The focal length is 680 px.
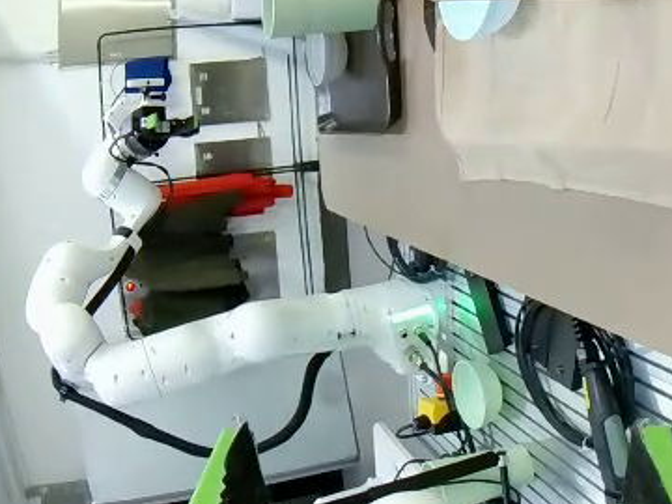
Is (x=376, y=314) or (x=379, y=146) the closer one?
(x=379, y=146)

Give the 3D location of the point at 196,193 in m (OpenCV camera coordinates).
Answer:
(-0.942, -0.391, 4.500)

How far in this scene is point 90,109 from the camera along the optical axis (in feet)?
14.196

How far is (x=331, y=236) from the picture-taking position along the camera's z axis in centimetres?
473.2

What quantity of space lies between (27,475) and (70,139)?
2576mm

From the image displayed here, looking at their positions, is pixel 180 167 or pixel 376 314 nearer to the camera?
pixel 376 314

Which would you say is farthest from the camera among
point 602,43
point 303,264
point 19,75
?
point 303,264

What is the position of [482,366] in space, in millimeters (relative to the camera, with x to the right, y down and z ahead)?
(228, 181, 1037)

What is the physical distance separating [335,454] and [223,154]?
2303 millimetres

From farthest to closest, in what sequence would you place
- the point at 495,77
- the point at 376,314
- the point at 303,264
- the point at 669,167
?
1. the point at 303,264
2. the point at 376,314
3. the point at 495,77
4. the point at 669,167

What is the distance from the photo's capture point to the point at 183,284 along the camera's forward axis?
14.594 ft

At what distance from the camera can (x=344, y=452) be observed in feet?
15.987

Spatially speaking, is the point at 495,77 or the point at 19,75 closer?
the point at 495,77

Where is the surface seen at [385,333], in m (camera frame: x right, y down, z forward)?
(0.088, 0.147, 1.221)

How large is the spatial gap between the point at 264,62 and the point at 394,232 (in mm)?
3848

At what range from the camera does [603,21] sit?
18.68 inches

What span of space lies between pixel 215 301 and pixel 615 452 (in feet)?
12.979

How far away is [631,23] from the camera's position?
44.3 centimetres

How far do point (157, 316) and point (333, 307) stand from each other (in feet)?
10.972

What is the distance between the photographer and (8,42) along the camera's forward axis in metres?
4.075

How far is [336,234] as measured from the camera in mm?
4594

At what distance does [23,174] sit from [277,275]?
1956 millimetres

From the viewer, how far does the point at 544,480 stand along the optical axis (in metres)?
0.955
